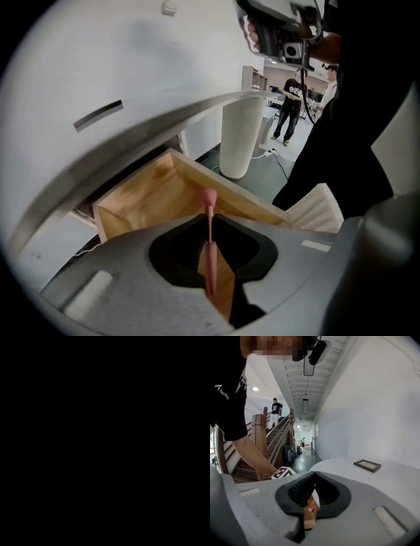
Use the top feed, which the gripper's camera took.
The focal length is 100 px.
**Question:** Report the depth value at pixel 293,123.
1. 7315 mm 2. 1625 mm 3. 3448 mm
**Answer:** 2

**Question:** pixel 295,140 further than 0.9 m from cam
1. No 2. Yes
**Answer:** 2

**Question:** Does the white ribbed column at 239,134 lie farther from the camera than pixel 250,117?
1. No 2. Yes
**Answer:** 2

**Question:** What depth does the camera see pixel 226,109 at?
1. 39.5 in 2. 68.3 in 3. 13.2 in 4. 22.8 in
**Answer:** 4

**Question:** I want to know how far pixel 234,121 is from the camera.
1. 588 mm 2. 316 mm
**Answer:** 1

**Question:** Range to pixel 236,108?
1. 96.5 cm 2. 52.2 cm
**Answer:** 2

